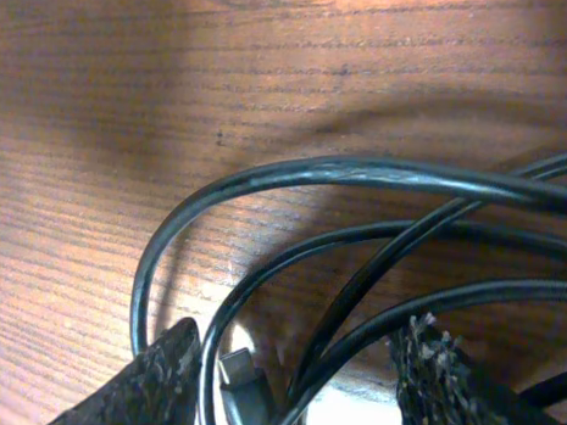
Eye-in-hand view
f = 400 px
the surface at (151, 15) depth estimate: 12.0 centimetres.
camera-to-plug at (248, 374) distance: 10.6 centimetres.
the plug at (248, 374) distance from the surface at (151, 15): 10.9 centimetres.
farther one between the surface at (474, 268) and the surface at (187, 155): The surface at (187, 155).
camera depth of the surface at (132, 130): 12.4 centimetres.
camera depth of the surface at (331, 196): 10.2 centimetres.
